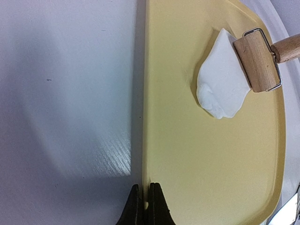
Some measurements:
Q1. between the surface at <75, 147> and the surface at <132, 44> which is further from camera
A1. The surface at <132, 44>

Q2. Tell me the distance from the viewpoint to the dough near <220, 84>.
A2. 4.9 inches

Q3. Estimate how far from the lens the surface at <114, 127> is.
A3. 3.9 inches

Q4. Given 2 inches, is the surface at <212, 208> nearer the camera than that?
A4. No

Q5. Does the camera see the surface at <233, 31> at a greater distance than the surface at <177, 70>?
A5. Yes

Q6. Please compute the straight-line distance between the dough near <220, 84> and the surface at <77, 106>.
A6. 4.4 inches

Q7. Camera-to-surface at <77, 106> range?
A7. 3.6 inches

